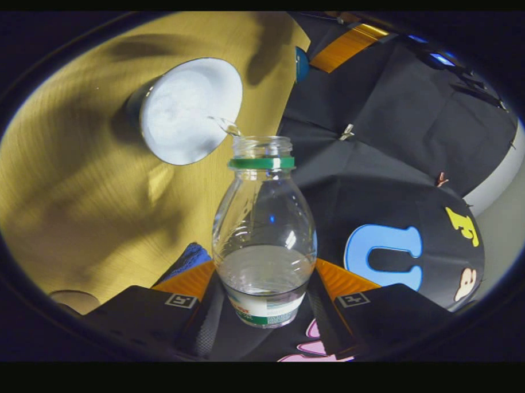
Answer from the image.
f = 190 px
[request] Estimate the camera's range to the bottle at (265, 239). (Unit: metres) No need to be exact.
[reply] Around 0.10 meters.
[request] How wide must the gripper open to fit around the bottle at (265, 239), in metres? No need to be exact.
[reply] Around 0.06 meters.
